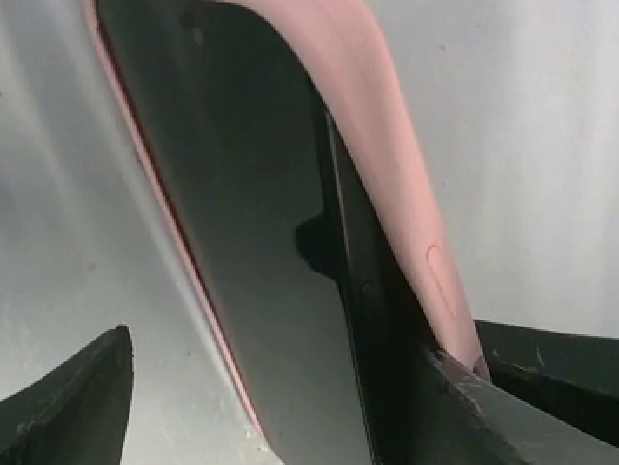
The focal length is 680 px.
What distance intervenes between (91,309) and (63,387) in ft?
0.199

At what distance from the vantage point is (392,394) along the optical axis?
0.128m

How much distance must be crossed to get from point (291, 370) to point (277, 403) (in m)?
0.025

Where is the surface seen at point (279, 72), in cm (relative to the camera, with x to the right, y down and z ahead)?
(-0.5, -2.3, 9.6)

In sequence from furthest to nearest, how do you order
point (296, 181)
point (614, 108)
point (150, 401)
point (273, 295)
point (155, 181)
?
1. point (614, 108)
2. point (150, 401)
3. point (155, 181)
4. point (273, 295)
5. point (296, 181)

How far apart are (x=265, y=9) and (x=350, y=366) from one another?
0.212ft

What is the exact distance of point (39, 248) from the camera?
150mm

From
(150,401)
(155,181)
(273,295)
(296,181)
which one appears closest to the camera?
(296,181)

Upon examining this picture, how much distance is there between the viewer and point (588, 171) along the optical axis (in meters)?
0.261

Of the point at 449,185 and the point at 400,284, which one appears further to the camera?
the point at 449,185

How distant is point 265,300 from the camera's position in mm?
144

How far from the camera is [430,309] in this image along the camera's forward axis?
115mm

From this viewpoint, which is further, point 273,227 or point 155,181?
point 155,181

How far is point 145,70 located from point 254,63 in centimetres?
4.0

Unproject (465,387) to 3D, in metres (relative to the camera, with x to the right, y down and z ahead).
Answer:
(0.024, 0.024, 0.105)

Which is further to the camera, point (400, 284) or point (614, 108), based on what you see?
point (614, 108)

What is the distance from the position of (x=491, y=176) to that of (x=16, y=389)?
0.160 m

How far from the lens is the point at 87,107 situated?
146mm

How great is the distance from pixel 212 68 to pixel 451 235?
5.43 inches

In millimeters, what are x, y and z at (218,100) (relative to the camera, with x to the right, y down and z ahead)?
(-16, -22, 114)

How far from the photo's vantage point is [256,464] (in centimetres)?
21.6

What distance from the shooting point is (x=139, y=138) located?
0.498 ft

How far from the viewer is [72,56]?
14.0cm
